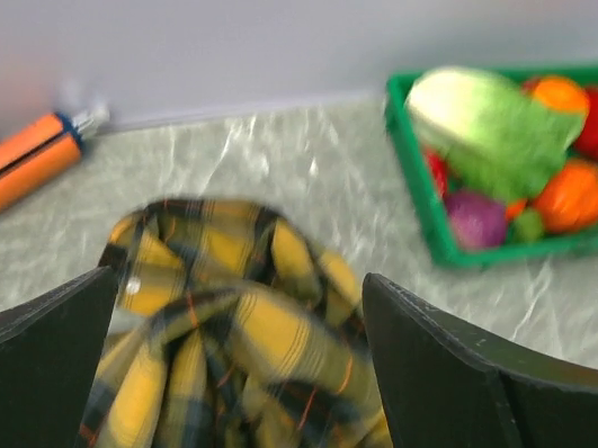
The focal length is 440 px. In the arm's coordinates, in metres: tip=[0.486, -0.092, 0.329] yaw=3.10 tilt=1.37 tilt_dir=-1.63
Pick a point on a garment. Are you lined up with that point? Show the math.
Garment: at (241, 391)
Where the gripper would land if it went straight down: (221, 380)
Offset right in the image ~ 0.016 m
Offset up in the image ~ -0.007 m
Image right, in the arm's axes = (cos(yaw), sin(yaw)) = (cos(3.10), sin(3.10)) = (-0.999, 0.042)
Image up, in the arm's axes = (-sin(yaw), cos(yaw)) = (-0.042, -0.999)
Move = offset right * image right + offset up * image up = 0.016 * (-0.999, 0.042) + (-0.007) * (-0.042, -0.999) = (-0.016, 0.008) m
Goal = tip + move = (0.486, -0.092) + (-0.016, 0.008) = (0.470, -0.084) m
Distance to move = sqrt((-0.016)**2 + 0.008**2) = 0.018 m
Lined up (within 0.02 m)? 0.018 < 0.02, so yes
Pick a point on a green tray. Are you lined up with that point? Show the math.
Green tray: at (447, 253)
Where the gripper would land if it went straight down: (221, 380)
Offset right in the image ~ 0.220 m
Offset up in the image ~ 0.131 m
Image right, in the arm's axes = (cos(yaw), sin(yaw)) = (cos(3.10), sin(3.10)) = (-0.999, 0.042)
Image up, in the arm's axes = (-sin(yaw), cos(yaw)) = (-0.042, -0.999)
Move = offset right * image right + offset up * image up = 0.220 * (-0.999, 0.042) + 0.131 * (-0.042, -0.999) = (-0.225, -0.122) m
Goal = tip + move = (0.486, -0.092) + (-0.225, -0.122) = (0.261, -0.214) m
Distance to move = sqrt((-0.225)**2 + (-0.122)**2) = 0.256 m
Lined up (within 0.02 m)? 0.256 >= 0.02, so no
